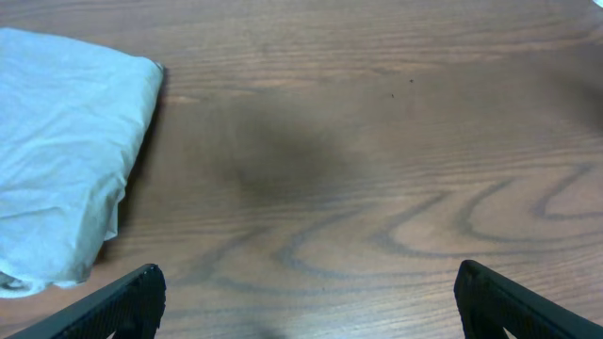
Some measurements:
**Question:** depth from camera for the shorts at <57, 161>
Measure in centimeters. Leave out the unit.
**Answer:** 29

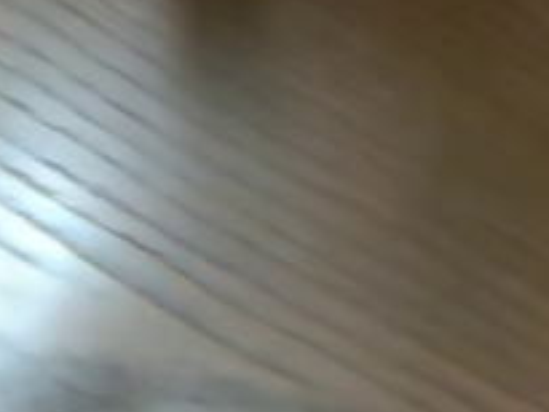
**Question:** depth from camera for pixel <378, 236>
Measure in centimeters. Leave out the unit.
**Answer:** 21

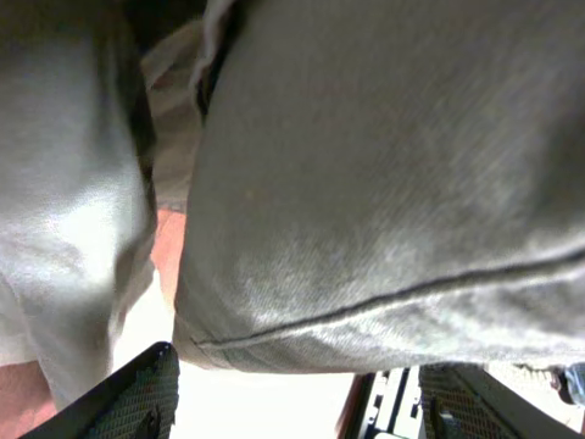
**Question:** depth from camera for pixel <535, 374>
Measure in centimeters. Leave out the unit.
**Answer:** 109

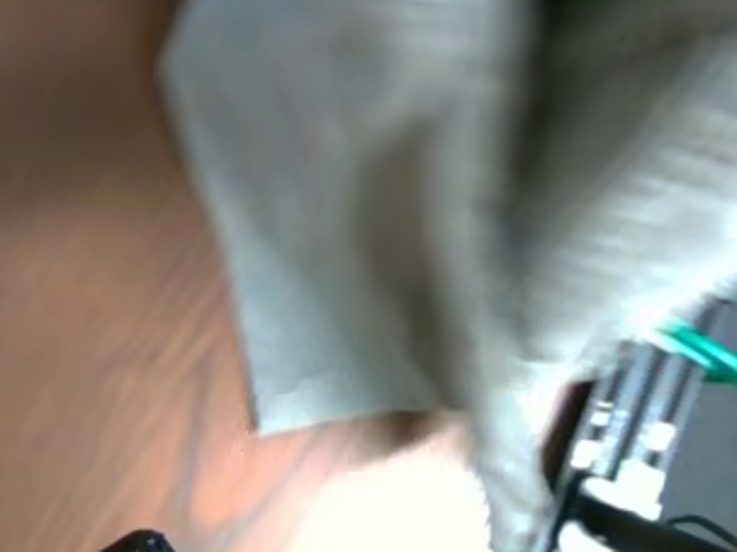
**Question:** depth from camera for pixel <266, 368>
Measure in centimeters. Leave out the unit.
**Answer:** 45

